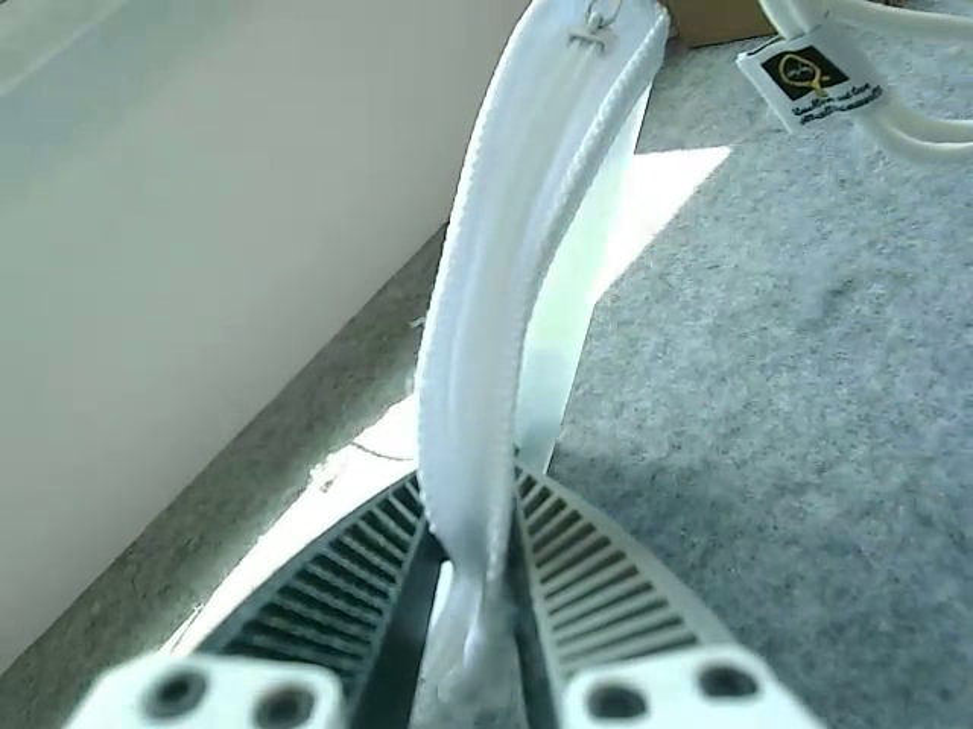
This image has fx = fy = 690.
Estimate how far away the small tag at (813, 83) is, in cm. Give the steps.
Actual span ≈ 2.2 cm
Endpoints: (798, 37), (825, 117)
Span in the image = sqrt((825 - 798)^2 + (117 - 37)^2) = 84 px
Depth = focal length * actual span / span in the image = 690 * 2.2 / 84 = 18.1 cm
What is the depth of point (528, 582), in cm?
9.7
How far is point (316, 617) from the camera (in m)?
0.089
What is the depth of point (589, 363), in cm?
34.4
